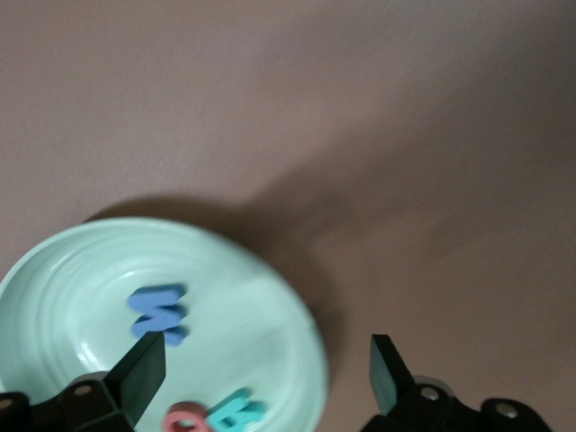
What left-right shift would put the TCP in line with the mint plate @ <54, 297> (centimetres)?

14 centimetres to the left or so.

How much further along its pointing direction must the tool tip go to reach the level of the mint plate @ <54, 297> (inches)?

About 2 inches along the axis.

